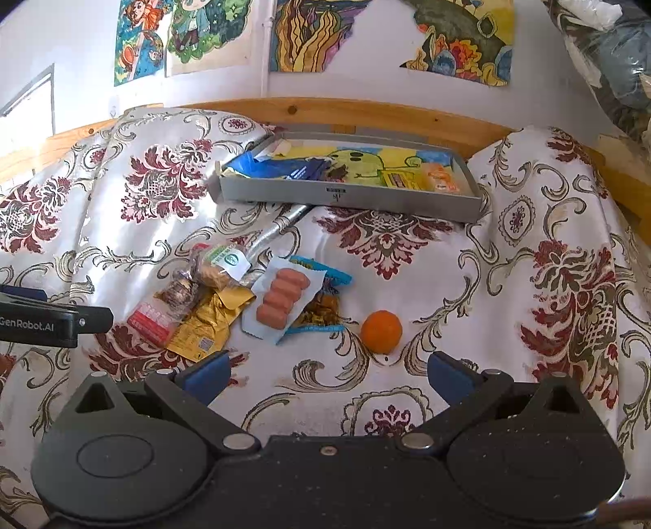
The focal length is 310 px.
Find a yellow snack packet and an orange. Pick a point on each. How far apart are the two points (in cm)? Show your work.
Yellow snack packet: at (204, 333), depth ≈ 26.1 cm
Orange: at (381, 333), depth ≈ 25.2 cm
Offset in the image plane ≈ 15.8 cm
Depth offset = 26.1 - 25.2 = 0.9 cm
Distance = √(offset in the image plane² + depth offset²) = √(15.8² + 0.9²) = 15.8 cm
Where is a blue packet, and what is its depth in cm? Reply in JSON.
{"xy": [320, 315], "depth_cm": 30.3}
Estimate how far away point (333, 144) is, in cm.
55.3
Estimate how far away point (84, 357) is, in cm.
17.9
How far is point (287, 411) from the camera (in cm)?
18.7
